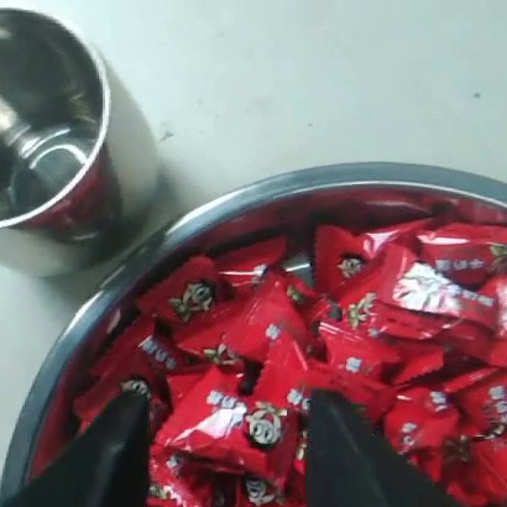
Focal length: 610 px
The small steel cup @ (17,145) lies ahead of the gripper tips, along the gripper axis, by 5.0 in.
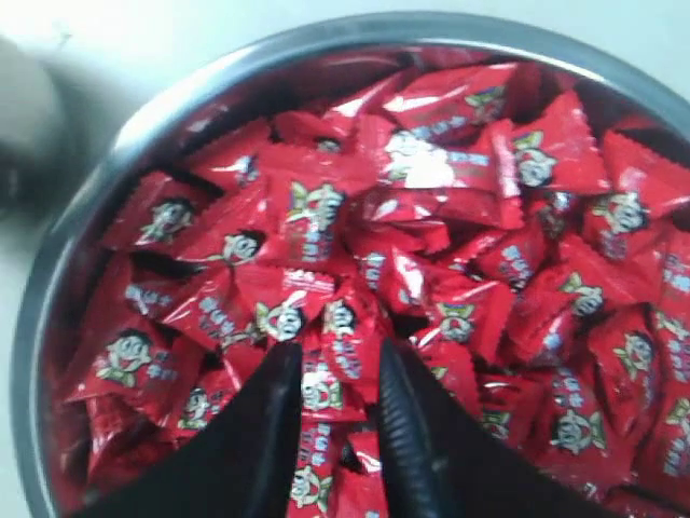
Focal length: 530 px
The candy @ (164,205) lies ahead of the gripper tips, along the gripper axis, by 1.9 in.
